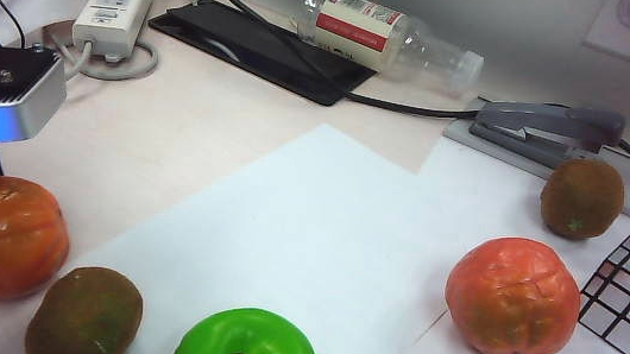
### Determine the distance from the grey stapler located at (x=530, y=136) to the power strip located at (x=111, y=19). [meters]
Taking depth into account, the grey stapler located at (x=530, y=136) and the power strip located at (x=111, y=19) are 0.434 meters apart.

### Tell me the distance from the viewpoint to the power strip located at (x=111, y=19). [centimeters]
From the viewpoint of this photo, the power strip located at (x=111, y=19) is 56.5 centimeters away.

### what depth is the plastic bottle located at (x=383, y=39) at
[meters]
The plastic bottle located at (x=383, y=39) has a depth from the camera of 0.569 meters.

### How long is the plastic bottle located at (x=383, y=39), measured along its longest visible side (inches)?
The actual length of the plastic bottle located at (x=383, y=39) is close to 8.0 inches.

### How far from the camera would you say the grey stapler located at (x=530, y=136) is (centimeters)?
In this image, the depth of the grey stapler located at (x=530, y=136) is roughly 51.4 centimeters.

